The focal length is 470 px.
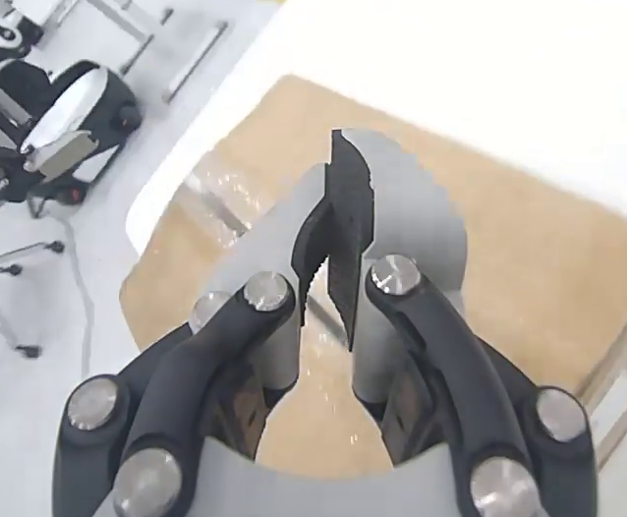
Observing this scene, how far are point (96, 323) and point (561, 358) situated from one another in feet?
6.002

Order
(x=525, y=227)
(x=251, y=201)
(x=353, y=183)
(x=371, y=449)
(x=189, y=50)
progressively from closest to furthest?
(x=353, y=183) → (x=525, y=227) → (x=371, y=449) → (x=251, y=201) → (x=189, y=50)

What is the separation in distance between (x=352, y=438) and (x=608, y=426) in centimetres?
13.0

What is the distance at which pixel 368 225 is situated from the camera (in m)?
0.101

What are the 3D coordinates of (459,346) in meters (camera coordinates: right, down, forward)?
(0.023, 0.014, 0.077)

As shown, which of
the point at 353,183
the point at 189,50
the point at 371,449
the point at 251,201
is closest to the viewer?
the point at 353,183

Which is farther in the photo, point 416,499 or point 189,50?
point 189,50

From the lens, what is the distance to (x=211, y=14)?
7.339 feet

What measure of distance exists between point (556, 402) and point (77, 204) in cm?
244.1

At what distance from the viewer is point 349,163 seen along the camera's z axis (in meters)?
0.111

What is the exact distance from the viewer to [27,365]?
1.936 m

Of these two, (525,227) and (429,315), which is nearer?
(429,315)

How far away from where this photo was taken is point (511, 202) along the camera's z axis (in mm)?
223

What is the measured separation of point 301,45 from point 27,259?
212.7cm

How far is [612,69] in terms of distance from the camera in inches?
14.59

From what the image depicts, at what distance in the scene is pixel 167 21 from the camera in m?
2.523

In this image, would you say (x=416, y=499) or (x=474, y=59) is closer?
(x=416, y=499)

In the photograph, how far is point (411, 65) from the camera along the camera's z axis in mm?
521

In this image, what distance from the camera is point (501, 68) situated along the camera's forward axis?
0.442m

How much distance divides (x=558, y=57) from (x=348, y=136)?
39.9 centimetres

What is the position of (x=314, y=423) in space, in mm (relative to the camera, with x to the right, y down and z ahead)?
(-1, 92, 284)

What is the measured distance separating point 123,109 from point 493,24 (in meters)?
1.920

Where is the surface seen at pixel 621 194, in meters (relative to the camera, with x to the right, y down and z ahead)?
(0.234, -0.046, 0.341)
